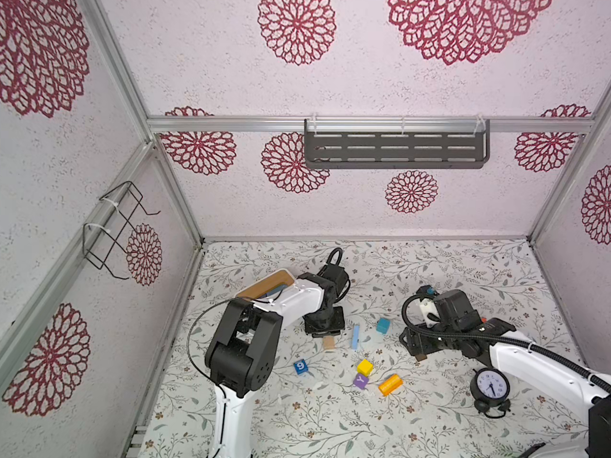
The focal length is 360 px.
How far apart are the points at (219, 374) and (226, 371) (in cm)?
2.6
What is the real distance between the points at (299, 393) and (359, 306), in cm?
30.7
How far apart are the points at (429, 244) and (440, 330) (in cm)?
53.4
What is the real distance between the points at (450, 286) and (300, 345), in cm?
49.7
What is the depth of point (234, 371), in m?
0.546
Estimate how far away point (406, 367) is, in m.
0.938
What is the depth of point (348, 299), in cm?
107.9
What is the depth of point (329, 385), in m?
0.910
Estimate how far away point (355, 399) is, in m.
0.886
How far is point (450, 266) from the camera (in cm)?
116.6
